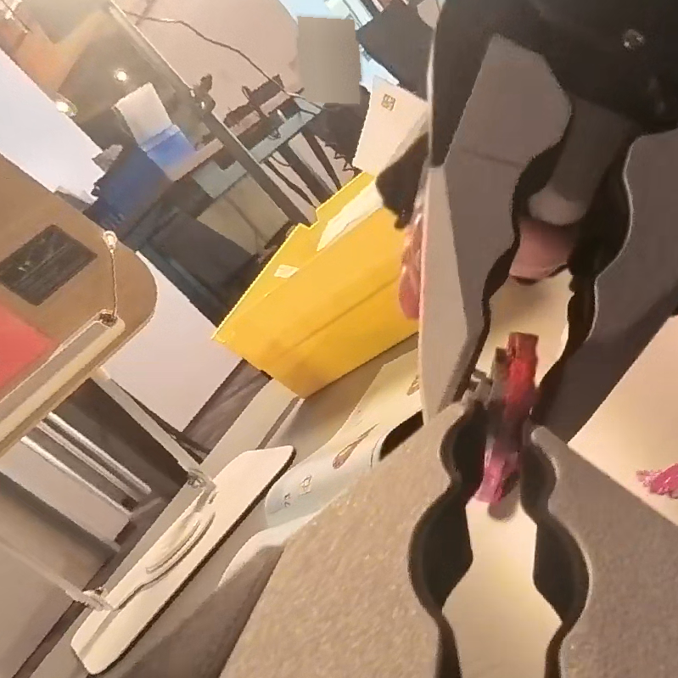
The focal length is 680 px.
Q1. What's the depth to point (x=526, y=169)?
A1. About 0.174 m from the camera.

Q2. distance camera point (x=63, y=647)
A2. Estimated at 0.640 m.

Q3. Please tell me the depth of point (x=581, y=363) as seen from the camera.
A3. Somewhere near 0.152 m.

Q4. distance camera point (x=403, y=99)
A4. Its depth is about 0.691 m.

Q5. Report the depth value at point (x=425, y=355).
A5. Close to 0.162 m.

